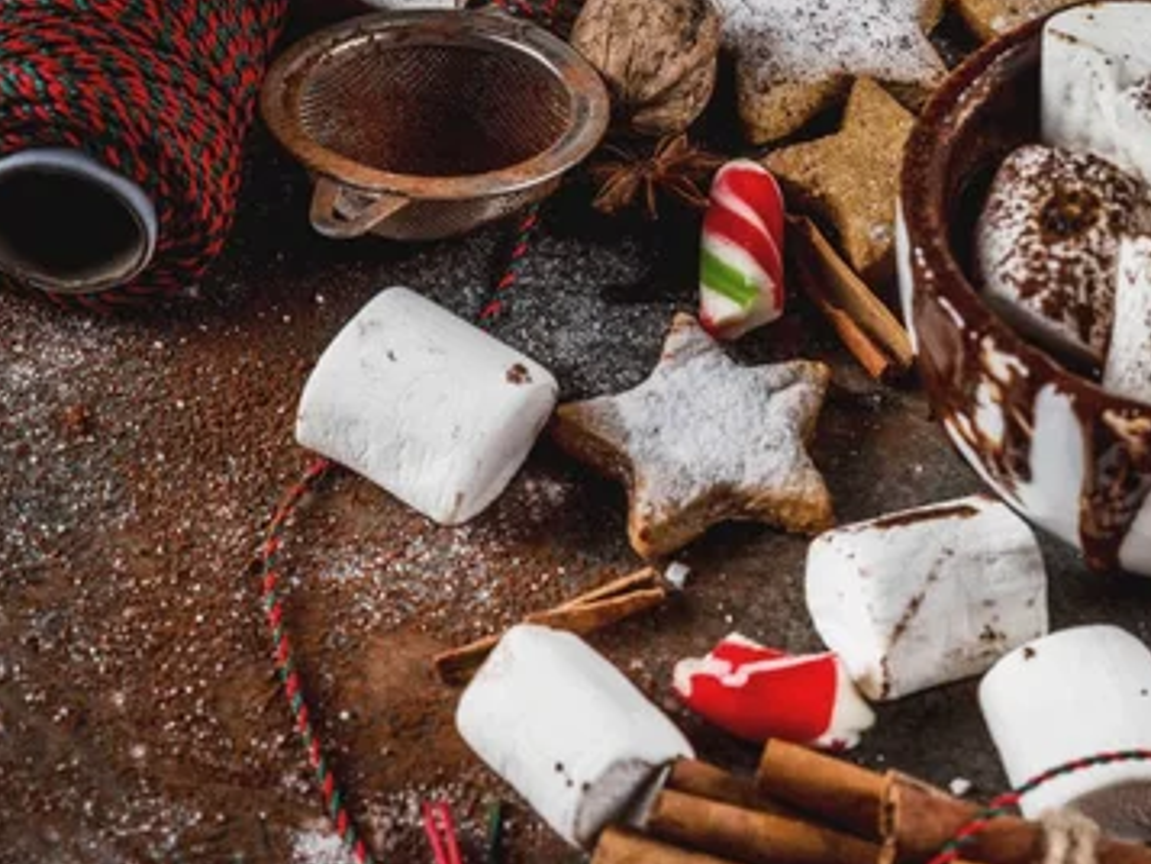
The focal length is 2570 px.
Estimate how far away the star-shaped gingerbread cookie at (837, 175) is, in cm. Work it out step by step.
Edges: (774, 150), (875, 270)
Actual size ≈ 3.1 cm
Apparent size = sqrt((875 - 774)^2 + (270 - 150)^2) = 157 px
Distance = focal length * actual size / apparent size = 2570 * 3.1 / 157 = 50.7 cm
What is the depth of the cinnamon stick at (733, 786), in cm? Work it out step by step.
Edges: (664, 780), (788, 813)
Actual size ≈ 2.0 cm
Apparent size = sqrt((788 - 664)^2 + (813 - 780)^2) = 128 px
Distance = focal length * actual size / apparent size = 2570 * 2.0 / 128 = 40.2 cm
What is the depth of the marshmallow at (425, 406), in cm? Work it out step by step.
Edges: (325, 347), (526, 460)
Actual size ≈ 4.1 cm
Apparent size = sqrt((526 - 325)^2 + (460 - 347)^2) = 231 px
Distance = focal length * actual size / apparent size = 2570 * 4.1 / 231 = 45.6 cm
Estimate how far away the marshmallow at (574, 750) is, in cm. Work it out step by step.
Edges: (494, 646), (648, 796)
Actual size ≈ 3.5 cm
Apparent size = sqrt((648 - 494)^2 + (796 - 646)^2) = 215 px
Distance = focal length * actual size / apparent size = 2570 * 3.5 / 215 = 41.8 cm
